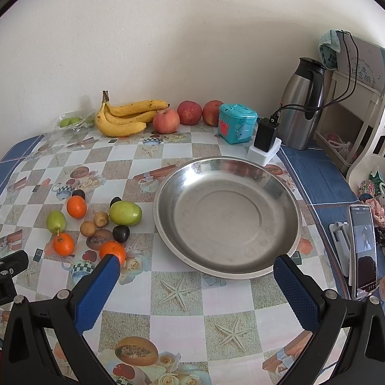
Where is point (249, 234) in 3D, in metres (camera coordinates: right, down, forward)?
(0.089, 0.065, 0.270)

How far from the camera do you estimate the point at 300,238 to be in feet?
0.850

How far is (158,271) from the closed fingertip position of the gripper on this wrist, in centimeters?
12.7

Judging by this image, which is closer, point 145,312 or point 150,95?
point 145,312

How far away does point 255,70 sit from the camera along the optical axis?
1.503 ft

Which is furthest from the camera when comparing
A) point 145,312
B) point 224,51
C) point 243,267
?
point 224,51

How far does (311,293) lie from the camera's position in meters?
0.059

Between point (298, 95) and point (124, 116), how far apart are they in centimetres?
50.4

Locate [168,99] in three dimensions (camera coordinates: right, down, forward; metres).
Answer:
(-0.078, -0.304, 0.532)

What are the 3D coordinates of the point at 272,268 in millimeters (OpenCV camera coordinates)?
(100, 94, 197)

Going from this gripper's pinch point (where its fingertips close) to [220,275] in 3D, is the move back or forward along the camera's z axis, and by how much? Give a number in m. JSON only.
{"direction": "forward", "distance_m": 0.067}

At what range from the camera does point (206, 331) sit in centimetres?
17.1

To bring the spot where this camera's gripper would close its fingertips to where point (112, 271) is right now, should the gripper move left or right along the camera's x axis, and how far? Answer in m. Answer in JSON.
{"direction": "left", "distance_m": 0.050}

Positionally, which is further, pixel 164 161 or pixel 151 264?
pixel 164 161

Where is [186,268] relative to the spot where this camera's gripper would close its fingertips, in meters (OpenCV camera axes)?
(-0.011, 0.058, 0.104)

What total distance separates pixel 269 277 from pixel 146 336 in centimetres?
18.2

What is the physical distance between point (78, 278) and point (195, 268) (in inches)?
6.87

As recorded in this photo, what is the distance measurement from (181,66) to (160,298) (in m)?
0.579

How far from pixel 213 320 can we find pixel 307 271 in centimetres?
16.3

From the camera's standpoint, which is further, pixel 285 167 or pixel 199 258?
pixel 285 167

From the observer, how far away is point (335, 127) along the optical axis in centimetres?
53.3

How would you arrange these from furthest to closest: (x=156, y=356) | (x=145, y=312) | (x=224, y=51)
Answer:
(x=224, y=51), (x=145, y=312), (x=156, y=356)

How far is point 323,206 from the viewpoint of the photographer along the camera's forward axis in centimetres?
31.0

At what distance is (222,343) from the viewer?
0.158 metres

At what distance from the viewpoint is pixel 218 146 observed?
1.423ft

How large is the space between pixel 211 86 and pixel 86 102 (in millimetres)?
432

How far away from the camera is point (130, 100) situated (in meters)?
0.523
